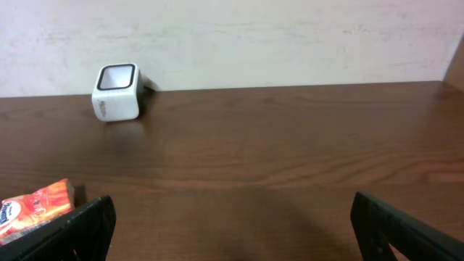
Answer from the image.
how far is the orange packet at (30, 210) away from the gripper tips
I need it in cm.
Answer:
29.3
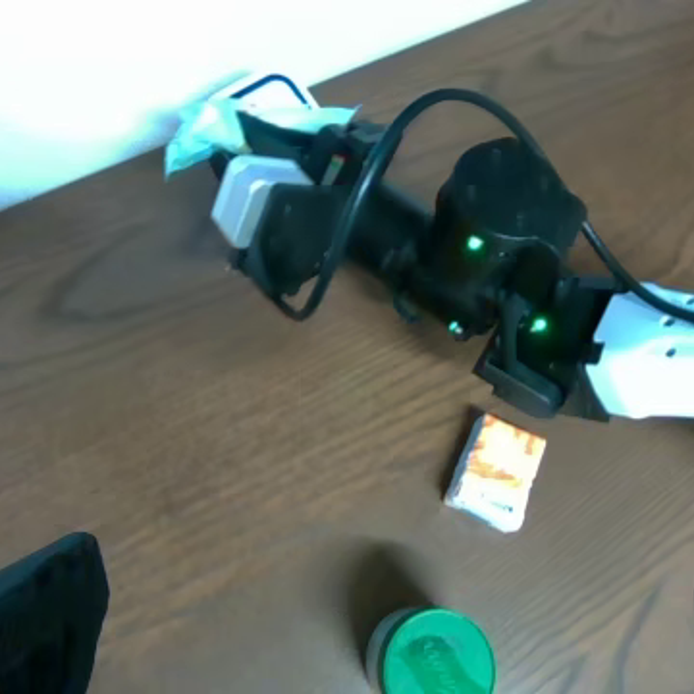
how far is the green-lidded jar at (428, 648) away from the gripper tips
I need it in cm.
Answer:
29.7
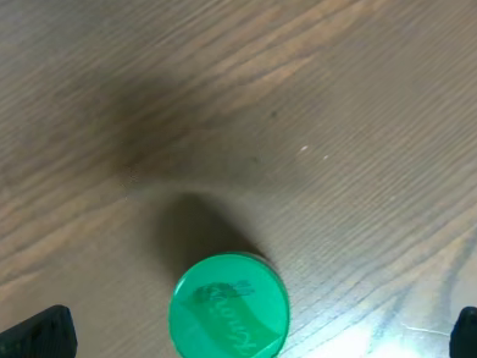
how far is the green round lid at (229, 298) away from the gripper tips
I need it in cm.
Answer:
11.7
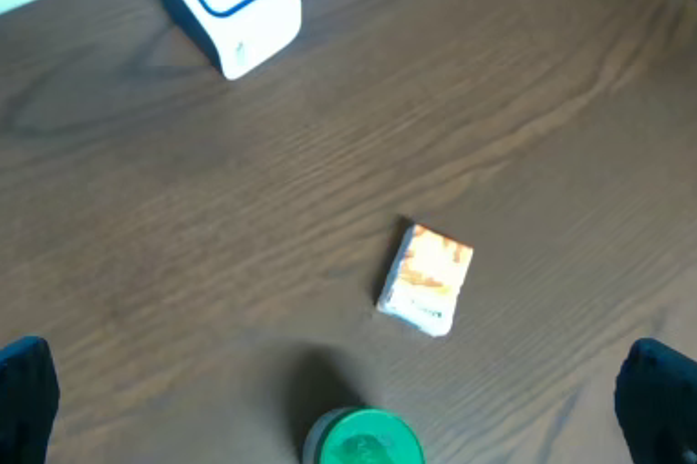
how far is the green-lidded jar at (362, 446) away from the gripper tips
I need it in cm.
Answer:
29.7
